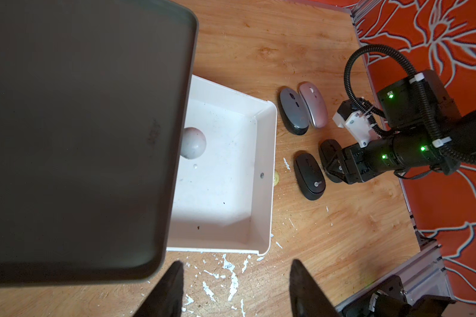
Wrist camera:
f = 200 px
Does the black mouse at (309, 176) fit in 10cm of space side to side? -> yes
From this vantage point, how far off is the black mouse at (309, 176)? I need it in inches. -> 17.0
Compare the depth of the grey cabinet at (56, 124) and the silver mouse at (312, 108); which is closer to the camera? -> grey cabinet
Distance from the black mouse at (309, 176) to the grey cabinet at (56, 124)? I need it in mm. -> 414
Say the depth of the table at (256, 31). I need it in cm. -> 48.5
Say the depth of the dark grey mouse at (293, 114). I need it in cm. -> 44.7
